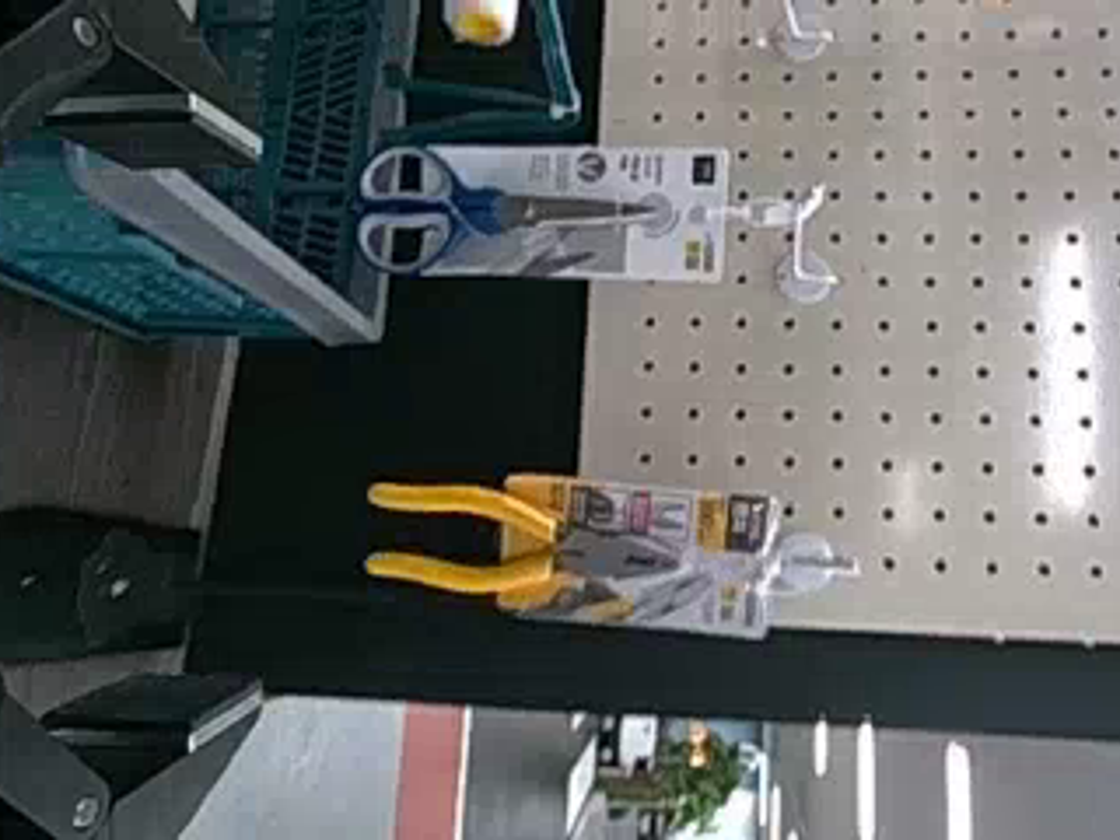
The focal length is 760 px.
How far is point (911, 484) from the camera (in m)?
0.447
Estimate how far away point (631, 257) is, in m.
0.413
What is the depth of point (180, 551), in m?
0.498
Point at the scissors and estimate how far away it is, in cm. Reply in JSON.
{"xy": [421, 211], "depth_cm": 41.8}
